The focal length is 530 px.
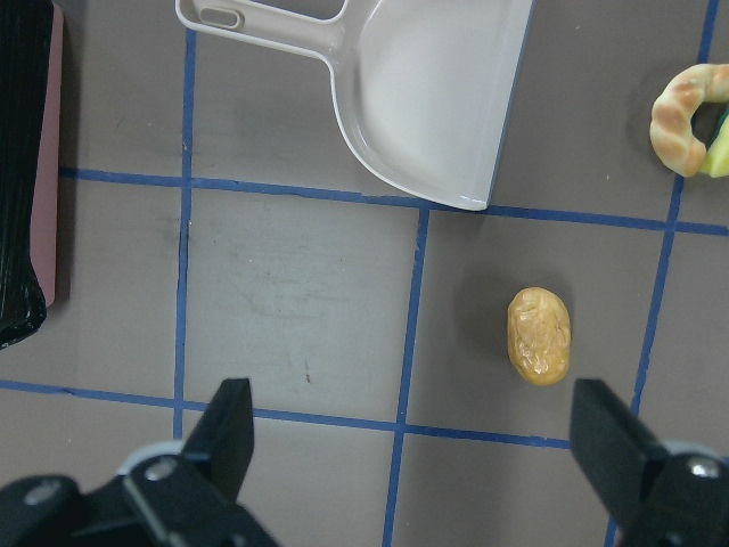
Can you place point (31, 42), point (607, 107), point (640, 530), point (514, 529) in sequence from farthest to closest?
point (514, 529), point (607, 107), point (31, 42), point (640, 530)

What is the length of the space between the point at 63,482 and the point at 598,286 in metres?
0.514

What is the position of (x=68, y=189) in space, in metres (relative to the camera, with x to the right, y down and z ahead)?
(-0.297, -0.081, 0.519)

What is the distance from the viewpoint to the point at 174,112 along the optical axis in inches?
20.13

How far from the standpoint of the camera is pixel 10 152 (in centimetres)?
43.7

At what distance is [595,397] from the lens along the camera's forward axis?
129 millimetres

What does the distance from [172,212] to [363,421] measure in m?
0.283

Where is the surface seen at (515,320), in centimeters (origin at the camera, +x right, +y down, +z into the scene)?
(13.6, 4.6, 49.3)

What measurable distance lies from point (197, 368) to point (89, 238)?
16.8 cm

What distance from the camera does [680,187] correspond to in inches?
20.29

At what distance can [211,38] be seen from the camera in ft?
1.660

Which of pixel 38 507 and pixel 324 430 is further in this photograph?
pixel 324 430

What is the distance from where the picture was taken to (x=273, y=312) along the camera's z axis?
528 millimetres

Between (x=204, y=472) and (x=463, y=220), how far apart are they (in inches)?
17.42

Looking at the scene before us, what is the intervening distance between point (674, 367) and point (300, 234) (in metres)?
0.399

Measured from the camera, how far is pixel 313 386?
0.535 metres

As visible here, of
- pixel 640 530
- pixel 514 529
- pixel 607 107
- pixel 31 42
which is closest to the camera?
pixel 640 530

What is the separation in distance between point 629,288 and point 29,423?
627 millimetres

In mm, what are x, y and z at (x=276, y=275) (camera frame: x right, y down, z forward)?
(-93, 3, 525)

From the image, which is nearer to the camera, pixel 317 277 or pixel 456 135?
pixel 456 135

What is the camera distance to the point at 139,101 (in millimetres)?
510

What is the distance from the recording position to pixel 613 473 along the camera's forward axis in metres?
0.116

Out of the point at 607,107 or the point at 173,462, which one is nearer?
the point at 173,462
